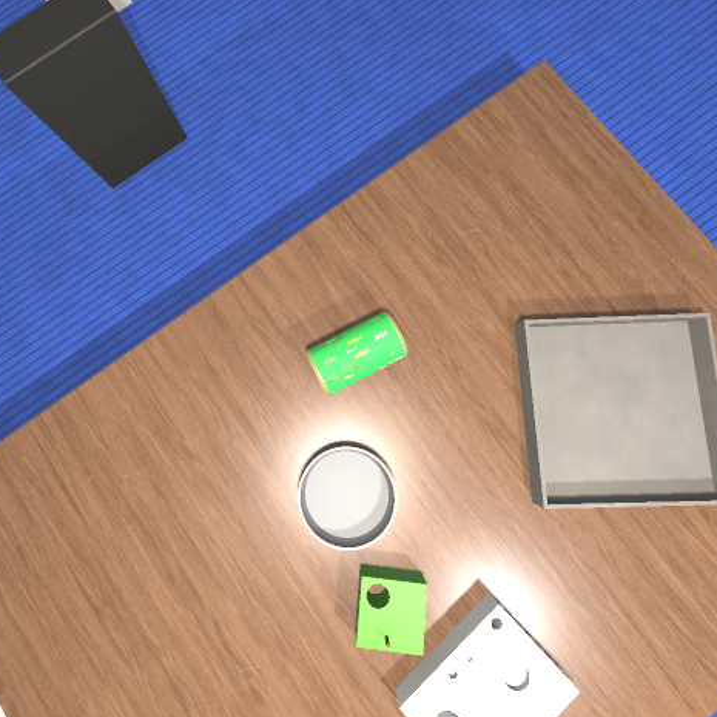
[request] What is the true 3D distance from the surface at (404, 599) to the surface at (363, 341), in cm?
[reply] 31 cm
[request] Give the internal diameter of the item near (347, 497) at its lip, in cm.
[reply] 12 cm
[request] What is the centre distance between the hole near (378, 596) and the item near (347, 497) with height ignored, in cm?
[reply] 12 cm
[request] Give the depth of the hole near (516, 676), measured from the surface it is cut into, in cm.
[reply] 1 cm
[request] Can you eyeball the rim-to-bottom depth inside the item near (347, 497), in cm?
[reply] 3 cm
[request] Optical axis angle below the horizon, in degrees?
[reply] 85 deg
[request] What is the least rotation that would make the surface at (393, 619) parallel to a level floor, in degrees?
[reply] 0 deg
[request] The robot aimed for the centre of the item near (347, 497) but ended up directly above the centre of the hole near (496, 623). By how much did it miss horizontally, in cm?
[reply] 23 cm
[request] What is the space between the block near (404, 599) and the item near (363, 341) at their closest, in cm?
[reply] 22 cm
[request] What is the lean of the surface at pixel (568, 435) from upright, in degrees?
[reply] 90 deg
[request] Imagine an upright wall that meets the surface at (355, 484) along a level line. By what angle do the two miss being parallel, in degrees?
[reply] 90 deg
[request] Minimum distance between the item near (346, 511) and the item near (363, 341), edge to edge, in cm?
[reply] 7 cm
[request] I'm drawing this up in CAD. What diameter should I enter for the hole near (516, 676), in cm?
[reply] 3 cm
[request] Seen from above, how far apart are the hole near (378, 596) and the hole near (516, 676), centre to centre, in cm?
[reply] 18 cm
